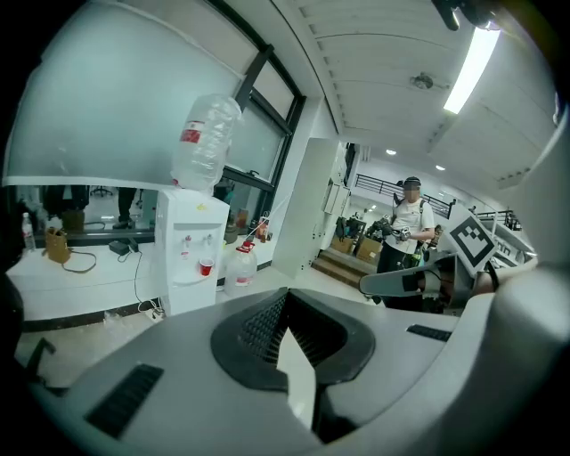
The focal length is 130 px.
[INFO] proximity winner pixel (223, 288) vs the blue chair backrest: no blue chair backrest visible
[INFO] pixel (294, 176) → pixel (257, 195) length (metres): 0.61
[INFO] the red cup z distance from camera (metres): 0.63
